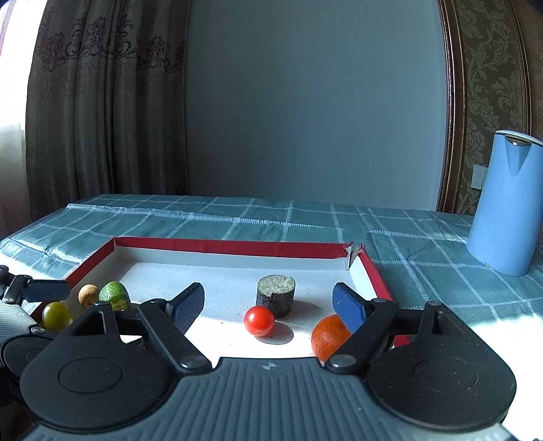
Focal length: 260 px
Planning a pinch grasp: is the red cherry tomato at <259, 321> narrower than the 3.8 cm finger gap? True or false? True.
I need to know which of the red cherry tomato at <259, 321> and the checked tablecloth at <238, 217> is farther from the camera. The checked tablecloth.
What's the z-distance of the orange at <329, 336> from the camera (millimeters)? 169 mm.
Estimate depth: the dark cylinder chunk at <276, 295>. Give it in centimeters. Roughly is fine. 21 cm.
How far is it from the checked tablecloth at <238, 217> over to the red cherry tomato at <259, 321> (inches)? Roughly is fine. 11 in.
